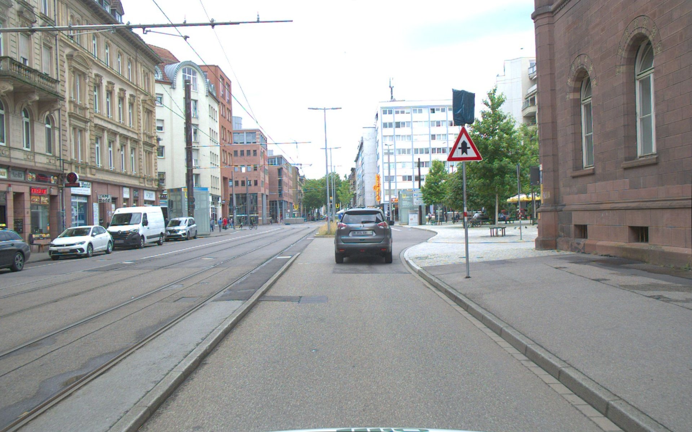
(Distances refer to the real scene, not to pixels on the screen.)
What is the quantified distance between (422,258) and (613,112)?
725 centimetres

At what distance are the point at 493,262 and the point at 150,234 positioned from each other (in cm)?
2616

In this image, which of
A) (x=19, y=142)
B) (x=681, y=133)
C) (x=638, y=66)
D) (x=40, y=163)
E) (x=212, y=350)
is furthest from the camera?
(x=40, y=163)

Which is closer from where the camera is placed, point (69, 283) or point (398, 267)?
point (69, 283)

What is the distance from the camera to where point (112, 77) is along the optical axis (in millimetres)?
43459

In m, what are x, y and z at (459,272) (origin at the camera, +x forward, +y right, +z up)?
(13.46, 2.50, -1.32)

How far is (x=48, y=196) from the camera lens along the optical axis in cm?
3288

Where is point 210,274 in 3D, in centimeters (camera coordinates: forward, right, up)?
(1533, -372, -156)

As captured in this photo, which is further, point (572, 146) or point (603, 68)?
point (572, 146)

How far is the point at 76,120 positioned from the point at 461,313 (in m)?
34.4

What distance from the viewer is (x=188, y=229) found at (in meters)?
45.4

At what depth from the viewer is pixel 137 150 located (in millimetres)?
48352

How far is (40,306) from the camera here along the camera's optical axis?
10.6m

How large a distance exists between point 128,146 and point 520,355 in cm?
4496

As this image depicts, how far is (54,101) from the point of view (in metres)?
32.4

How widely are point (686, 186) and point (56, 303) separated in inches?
488

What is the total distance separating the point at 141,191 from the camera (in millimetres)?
48734

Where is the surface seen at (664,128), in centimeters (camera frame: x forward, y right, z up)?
(1244, 668, 172)

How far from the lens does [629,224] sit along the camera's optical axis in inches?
542

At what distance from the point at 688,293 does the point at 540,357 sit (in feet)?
11.4

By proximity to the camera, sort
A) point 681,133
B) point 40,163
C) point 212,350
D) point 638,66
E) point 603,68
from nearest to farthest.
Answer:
1. point 212,350
2. point 681,133
3. point 638,66
4. point 603,68
5. point 40,163

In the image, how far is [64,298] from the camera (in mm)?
11522
